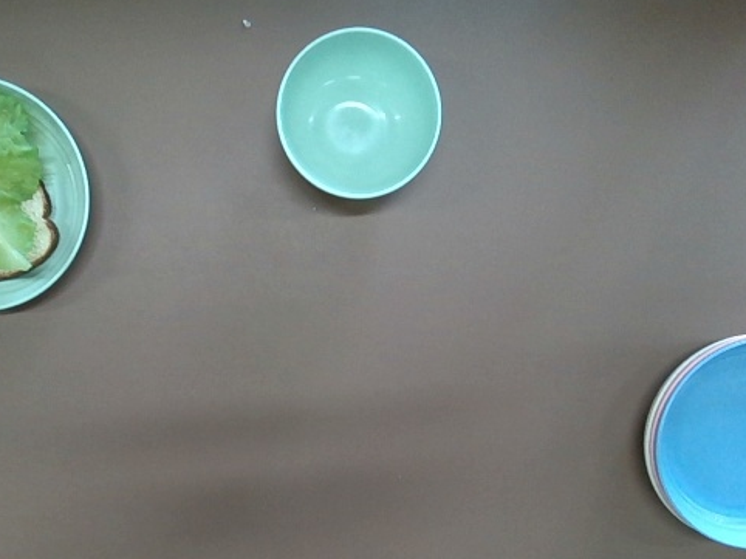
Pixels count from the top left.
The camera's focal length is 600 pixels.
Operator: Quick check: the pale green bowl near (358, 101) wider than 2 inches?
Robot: yes
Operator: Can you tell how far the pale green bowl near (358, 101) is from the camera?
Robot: 20.5 inches
